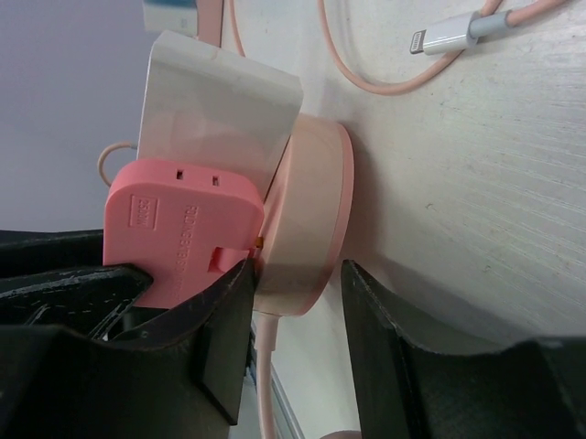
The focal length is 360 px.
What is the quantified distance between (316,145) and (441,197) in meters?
0.052

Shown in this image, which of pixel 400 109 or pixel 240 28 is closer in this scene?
pixel 400 109

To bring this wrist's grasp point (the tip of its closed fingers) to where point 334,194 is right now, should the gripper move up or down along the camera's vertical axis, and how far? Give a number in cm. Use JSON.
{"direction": "up", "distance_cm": 3.0}

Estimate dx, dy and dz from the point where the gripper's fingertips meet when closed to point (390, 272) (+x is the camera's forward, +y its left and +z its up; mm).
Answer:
(0, -39, -2)

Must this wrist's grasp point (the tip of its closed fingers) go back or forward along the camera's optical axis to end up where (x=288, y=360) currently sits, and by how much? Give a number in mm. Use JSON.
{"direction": "forward", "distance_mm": 145}

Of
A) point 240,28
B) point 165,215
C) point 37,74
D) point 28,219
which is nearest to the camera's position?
point 165,215

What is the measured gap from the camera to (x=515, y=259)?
9.6cm

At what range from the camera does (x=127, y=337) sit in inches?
2.82

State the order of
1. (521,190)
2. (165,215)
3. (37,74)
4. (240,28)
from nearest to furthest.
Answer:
(521,190)
(165,215)
(240,28)
(37,74)

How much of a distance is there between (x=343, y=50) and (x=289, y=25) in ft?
0.254

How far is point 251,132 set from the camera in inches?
5.41

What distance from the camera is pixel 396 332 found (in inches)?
2.95

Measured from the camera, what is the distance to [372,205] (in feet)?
0.518

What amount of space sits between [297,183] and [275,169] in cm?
1.7

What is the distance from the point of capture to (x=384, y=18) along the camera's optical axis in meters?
0.139

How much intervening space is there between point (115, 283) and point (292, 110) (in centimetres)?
9.2

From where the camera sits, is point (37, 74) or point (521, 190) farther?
point (37, 74)

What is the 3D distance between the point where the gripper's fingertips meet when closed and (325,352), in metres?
0.096

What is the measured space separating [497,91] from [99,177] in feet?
2.271

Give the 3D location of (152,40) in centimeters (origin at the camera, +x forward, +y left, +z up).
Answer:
(59.5, 24.7, 30.8)

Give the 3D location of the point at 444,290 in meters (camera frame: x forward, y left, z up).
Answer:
(0.122, -0.049, -0.022)

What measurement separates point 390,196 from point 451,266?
40mm

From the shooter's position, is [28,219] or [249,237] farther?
[28,219]

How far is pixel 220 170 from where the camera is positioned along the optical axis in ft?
0.458

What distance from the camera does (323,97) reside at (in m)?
0.192

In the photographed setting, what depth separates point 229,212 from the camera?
13.3 centimetres

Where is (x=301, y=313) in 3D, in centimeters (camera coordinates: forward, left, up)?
(15.9, -0.1, -3.9)
